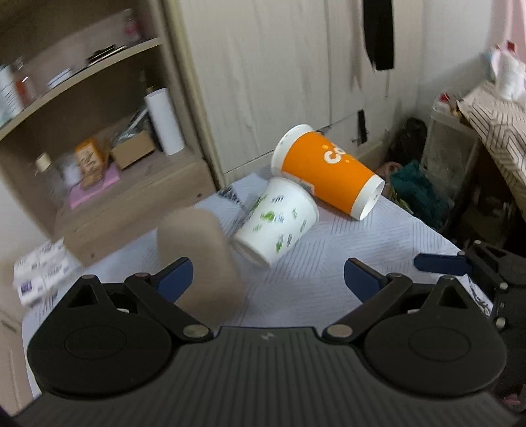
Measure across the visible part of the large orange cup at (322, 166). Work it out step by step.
Physical size ≈ 15.0 cm
Opposite edges: (278, 143), (378, 197)
Size in the image = sqrt((378 - 278)^2 + (197 - 143)^2) = 114 px
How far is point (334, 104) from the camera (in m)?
0.695
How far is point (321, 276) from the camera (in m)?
0.252
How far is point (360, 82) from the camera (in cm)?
71.2
